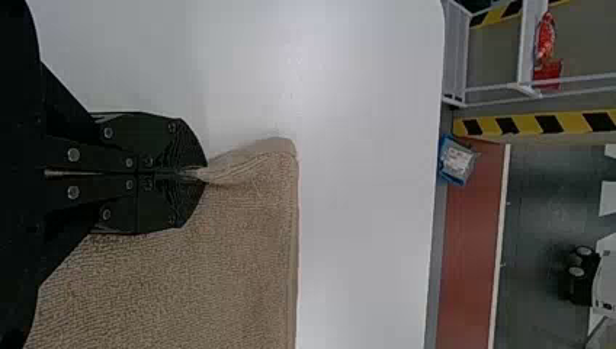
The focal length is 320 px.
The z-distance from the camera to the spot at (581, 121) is 1.5 meters.
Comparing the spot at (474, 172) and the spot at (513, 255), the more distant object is the spot at (513, 255).
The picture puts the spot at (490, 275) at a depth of 2.5 meters.
